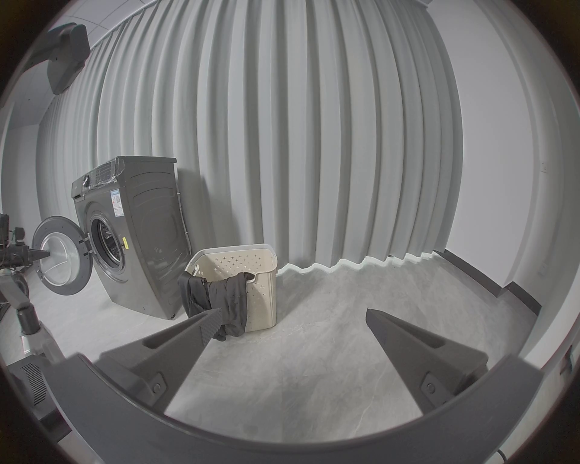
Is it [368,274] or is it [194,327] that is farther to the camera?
[368,274]

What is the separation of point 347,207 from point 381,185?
0.303m

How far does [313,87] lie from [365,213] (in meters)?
0.891

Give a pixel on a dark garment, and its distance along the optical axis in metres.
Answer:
(217, 300), 0.516 metres

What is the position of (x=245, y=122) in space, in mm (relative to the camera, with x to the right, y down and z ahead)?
(-264, -643, 787)

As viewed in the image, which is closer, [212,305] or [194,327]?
[194,327]

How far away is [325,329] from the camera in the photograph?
675 mm

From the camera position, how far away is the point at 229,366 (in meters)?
0.491

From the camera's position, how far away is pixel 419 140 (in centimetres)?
82.8

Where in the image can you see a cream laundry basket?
[256, 272]

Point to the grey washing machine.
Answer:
[140,224]

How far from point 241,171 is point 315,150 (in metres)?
0.472

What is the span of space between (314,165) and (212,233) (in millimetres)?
821

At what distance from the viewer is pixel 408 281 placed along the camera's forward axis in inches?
37.33

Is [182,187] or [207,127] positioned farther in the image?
[182,187]

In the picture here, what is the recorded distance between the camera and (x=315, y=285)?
3.295 ft

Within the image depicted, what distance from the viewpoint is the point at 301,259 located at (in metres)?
1.126

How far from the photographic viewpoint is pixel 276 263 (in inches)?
24.13

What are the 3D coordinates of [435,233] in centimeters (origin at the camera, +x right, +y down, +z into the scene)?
(130.3, 1.5, 109.6)

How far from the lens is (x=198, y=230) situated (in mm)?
1029
